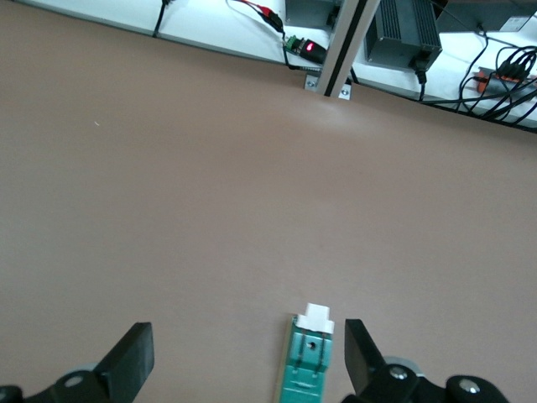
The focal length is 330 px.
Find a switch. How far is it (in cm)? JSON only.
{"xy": [308, 355], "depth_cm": 33.0}
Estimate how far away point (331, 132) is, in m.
0.51
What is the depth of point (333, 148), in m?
0.49
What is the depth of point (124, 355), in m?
0.12
